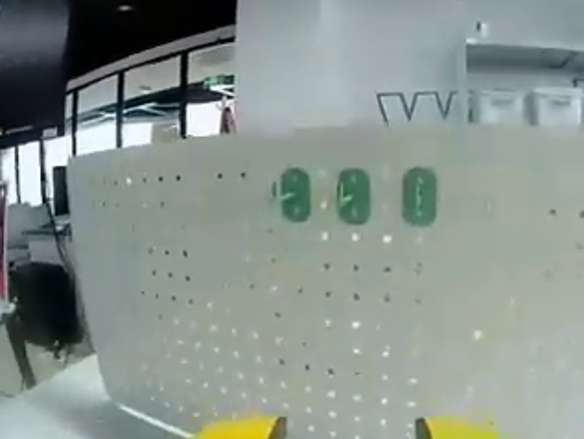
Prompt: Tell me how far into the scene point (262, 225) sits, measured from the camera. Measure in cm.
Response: 34.6

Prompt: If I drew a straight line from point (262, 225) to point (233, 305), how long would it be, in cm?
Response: 8.9

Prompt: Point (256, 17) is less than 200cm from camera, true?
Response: Nope

